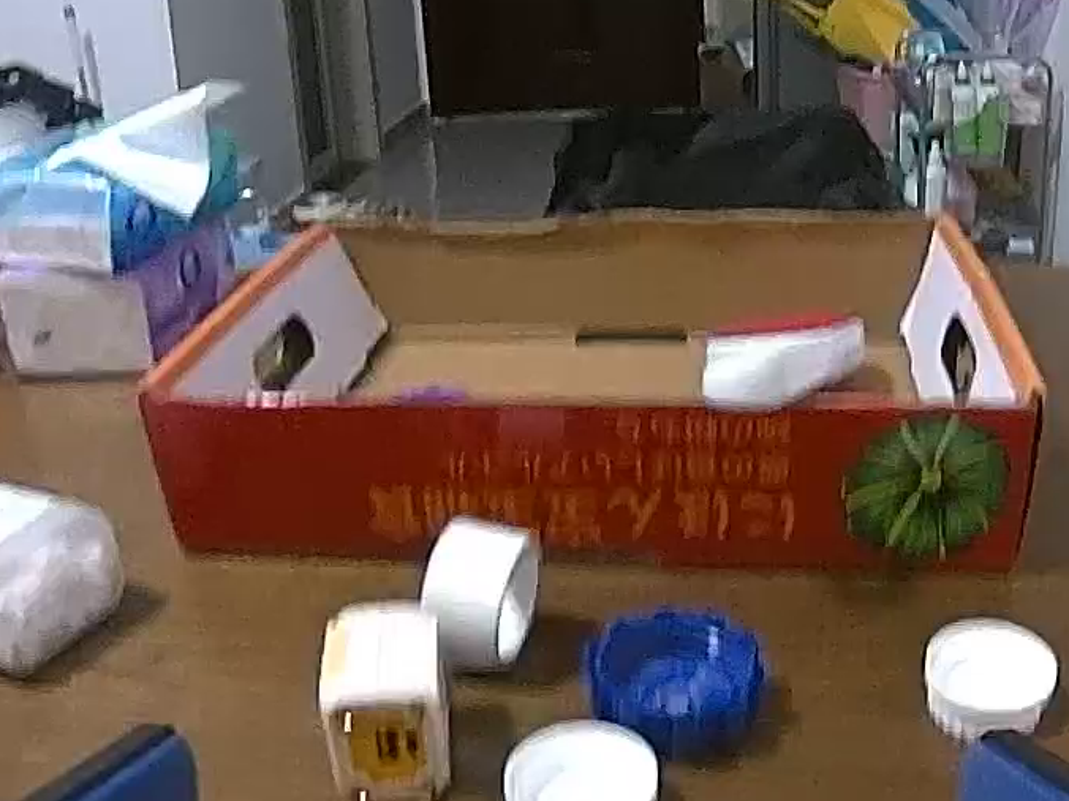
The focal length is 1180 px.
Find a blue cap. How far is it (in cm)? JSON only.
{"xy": [672, 683], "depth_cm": 35.0}
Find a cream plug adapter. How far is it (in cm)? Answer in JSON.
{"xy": [386, 713], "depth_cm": 31.3}
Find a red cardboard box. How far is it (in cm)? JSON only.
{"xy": [595, 500], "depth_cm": 41.5}
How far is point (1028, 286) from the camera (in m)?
0.681
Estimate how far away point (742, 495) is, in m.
0.406
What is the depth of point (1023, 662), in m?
0.343
